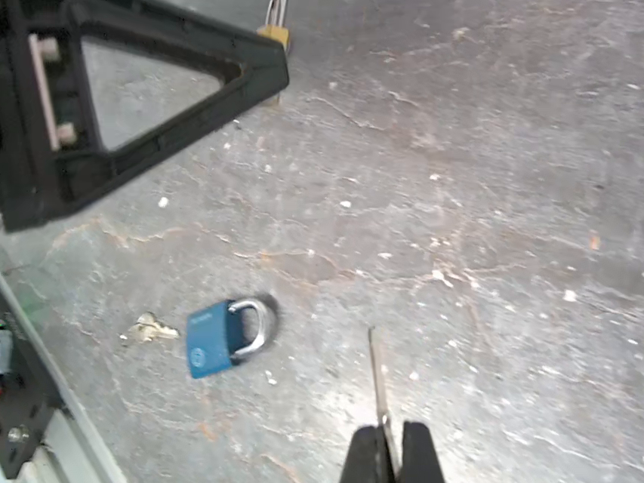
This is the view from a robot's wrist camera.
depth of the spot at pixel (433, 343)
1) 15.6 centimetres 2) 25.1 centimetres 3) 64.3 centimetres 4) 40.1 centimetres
2) 25.1 centimetres
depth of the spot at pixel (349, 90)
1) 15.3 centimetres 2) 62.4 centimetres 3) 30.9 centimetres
3) 30.9 centimetres
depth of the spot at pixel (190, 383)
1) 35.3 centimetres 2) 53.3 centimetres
1) 35.3 centimetres
